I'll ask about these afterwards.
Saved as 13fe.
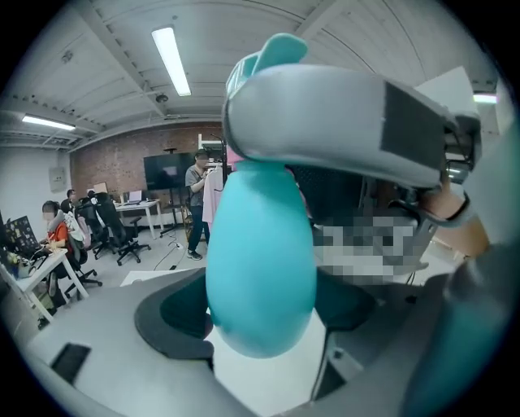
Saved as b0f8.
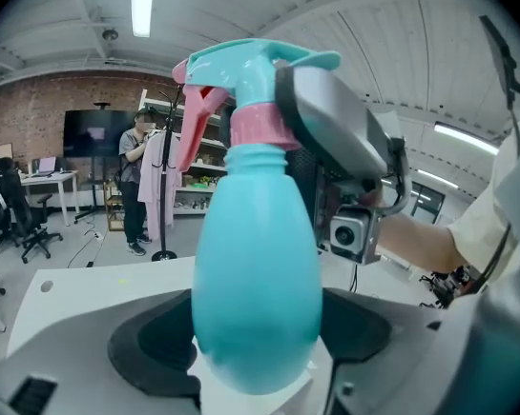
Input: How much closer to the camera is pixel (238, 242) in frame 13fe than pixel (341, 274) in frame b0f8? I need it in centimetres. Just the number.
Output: 193.9
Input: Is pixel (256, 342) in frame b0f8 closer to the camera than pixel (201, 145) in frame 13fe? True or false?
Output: True
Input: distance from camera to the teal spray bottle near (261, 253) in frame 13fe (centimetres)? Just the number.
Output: 5.2
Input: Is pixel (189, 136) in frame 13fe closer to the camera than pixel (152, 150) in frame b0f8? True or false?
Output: False
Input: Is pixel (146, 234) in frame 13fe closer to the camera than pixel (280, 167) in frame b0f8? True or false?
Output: False
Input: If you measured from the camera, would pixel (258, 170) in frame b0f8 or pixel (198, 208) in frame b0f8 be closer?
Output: pixel (258, 170) in frame b0f8
